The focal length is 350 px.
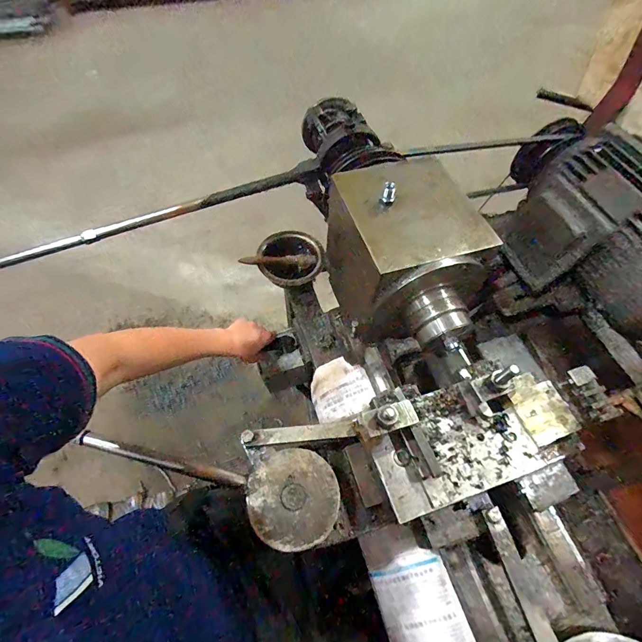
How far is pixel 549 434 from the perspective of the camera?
43.6cm

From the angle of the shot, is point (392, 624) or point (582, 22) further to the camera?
point (582, 22)

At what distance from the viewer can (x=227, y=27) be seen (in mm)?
245

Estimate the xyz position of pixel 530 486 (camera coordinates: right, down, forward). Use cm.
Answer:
(24.8, 19.6, 41.9)

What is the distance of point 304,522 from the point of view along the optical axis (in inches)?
14.57

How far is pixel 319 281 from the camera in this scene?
28.83 inches

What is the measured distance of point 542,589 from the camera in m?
0.400

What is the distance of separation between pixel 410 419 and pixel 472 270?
0.371m

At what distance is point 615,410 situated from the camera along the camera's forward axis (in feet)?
1.390

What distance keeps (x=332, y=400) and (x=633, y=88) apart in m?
0.828

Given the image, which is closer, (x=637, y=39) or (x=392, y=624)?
(x=392, y=624)

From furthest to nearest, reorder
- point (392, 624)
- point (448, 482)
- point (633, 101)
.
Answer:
1. point (633, 101)
2. point (392, 624)
3. point (448, 482)

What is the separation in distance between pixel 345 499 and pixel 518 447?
20.1 centimetres

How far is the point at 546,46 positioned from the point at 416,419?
2.405 feet

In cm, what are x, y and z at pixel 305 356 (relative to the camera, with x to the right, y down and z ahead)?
(-3.0, 6.9, 69.5)

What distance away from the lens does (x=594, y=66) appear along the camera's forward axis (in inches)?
26.18

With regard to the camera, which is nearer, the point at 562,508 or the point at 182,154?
the point at 182,154

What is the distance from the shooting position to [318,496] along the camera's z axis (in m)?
0.383

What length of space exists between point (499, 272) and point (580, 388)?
0.779 feet

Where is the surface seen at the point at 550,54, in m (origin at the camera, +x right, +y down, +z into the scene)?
(0.426, -0.495, 0.657)

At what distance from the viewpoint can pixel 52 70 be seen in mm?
233

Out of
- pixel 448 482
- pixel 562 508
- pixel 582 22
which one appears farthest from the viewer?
pixel 582 22

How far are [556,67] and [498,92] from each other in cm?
10.3
